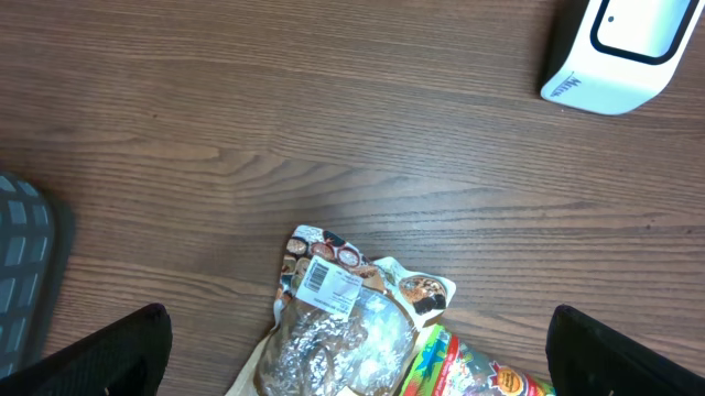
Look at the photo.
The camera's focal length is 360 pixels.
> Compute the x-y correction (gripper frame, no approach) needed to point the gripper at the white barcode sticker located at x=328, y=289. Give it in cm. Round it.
Move the gripper 2cm to the left and 13cm down.
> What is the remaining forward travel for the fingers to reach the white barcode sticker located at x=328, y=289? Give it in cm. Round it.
About 17cm, forward only.
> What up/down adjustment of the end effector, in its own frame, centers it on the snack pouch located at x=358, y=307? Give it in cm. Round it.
The up/down offset of the snack pouch located at x=358, y=307 from the tool axis, in the end effector's frame, is 14cm down.
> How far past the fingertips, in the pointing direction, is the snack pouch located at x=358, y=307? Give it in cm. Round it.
16cm.
